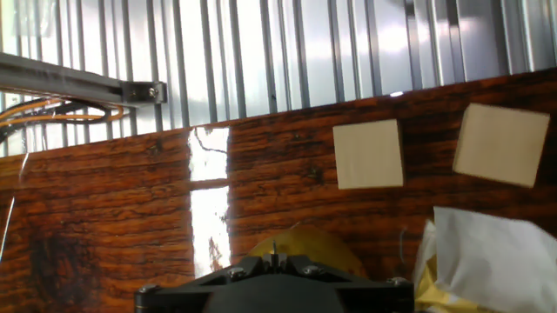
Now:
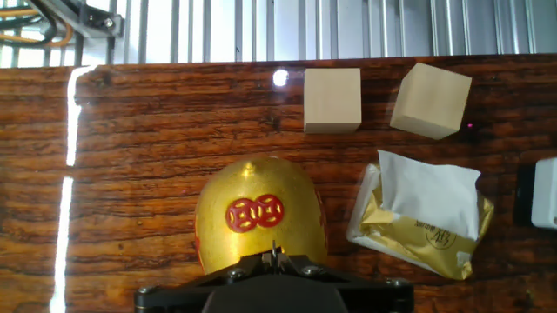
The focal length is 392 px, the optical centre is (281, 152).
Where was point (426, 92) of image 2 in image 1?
[485, 140]
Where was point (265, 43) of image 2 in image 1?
[298, 86]
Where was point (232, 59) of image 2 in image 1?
[267, 110]
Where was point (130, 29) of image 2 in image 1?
[172, 92]
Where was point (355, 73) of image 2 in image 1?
[390, 127]
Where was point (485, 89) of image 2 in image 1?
out of view
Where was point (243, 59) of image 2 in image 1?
[278, 109]
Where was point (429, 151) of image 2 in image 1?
[507, 197]
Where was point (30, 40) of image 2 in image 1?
[95, 116]
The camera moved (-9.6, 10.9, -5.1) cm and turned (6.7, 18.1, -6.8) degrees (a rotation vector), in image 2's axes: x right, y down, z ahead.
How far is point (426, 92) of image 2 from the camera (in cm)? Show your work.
Same point in image 1: (485, 140)
Lens distortion: small
With the camera's turn undone = (485, 140) rotated by (-6.7, -18.1, 6.8) degrees = (344, 200)
Parallax in y = 200 - 92 = 108 px
Pixels from centre = 200 - 152 = 48 px
Depth = (focal length * move down - pixels from centre * move ahead) / parallax = (392 * 10.9 - 48 * (-5.1)) / 108 = (4272.8 - (-244.8)) / 108 = 4517.6 / 108 = 41.8 cm
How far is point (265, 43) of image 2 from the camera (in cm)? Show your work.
Same point in image 1: (298, 86)
Lens distortion: small
With the camera's turn undone = (298, 86) rotated by (-6.7, -18.1, 6.8) degrees = (177, 126)
Parallax in x = 177 - 265 = -88 px
Pixels from centre = 177 - 281 = -104 px
Depth = (focal length * move right - pixels from centre * move ahead) / parallax = (392 * (-9.6) - (-104) * (-5.1)) / (-88) = (-3763.2 - 530.4) / (-88) = -4293.6 / (-88) = 48.8 cm
